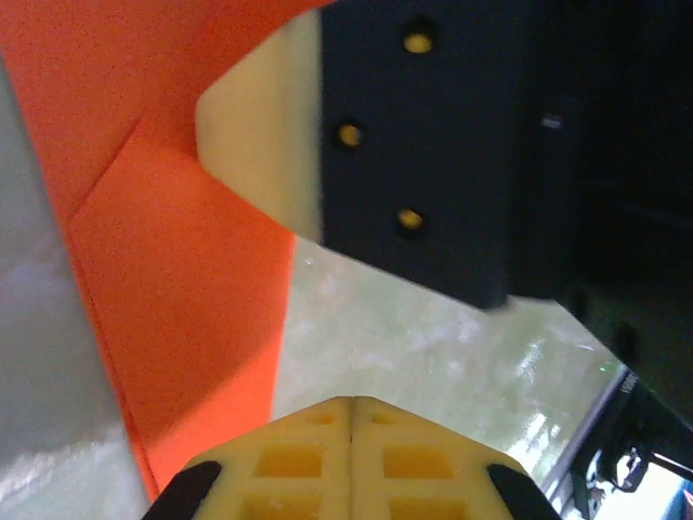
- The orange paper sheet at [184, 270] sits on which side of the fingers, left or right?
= left
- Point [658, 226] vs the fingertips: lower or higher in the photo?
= higher
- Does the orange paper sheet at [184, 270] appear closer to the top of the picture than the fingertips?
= yes
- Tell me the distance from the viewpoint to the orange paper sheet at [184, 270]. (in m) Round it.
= 0.10
